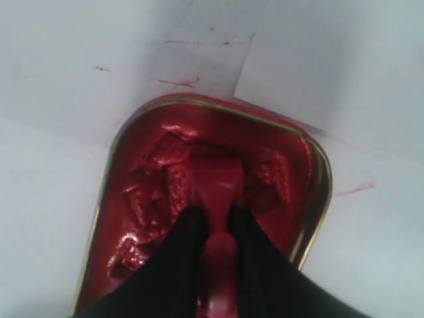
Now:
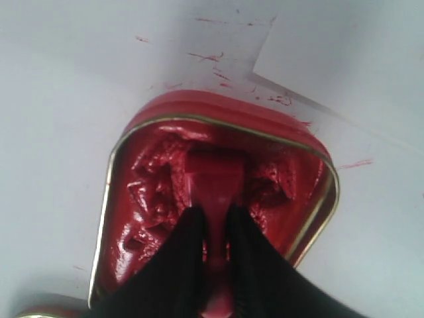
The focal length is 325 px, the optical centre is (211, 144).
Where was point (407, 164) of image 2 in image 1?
[412, 184]
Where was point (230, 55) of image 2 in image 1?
[207, 79]
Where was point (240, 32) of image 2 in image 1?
[217, 52]
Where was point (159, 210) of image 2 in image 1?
moved
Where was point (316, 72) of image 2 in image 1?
[306, 92]
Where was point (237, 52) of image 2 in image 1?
[215, 76]
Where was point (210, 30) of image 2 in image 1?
[181, 53]
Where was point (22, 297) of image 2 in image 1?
out of view
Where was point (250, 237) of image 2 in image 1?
on the gripper
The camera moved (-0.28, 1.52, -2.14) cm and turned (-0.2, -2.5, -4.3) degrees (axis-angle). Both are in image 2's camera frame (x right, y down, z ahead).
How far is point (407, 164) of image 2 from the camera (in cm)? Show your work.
Same point in image 1: (412, 184)
Lens distortion: small
Without the rotation = (412, 184) rotated by (0.2, 2.5, 4.3) degrees = (428, 200)
Disparity in y = 200 − 164 = 36 px
Pixels from centre = 200 − 144 = 56 px
Depth = (focal length × move down − pixels from centre × move ahead) / disparity = (325 × 1.52 − 56 × (-2.14)) / 36 = (494 − (-119.84)) / 36 = 613.84 / 36 = 17.1 cm
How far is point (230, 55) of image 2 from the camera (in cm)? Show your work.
Same point in image 1: (207, 79)
Lens distortion: small
Without the rotation = (207, 79) rotated by (0.2, 2.5, 4.3) degrees = (226, 78)
Disparity in y = 78 − 55 = 23 px
Pixels from centre = 78 − 144 = -66 px
Depth = (focal length × move down − pixels from centre × move ahead) / disparity = (325 × 1.52 − (-66) × (-2.14)) / 23 = (494 − 141.24) / 23 = 352.76 / 23 = 15.3 cm
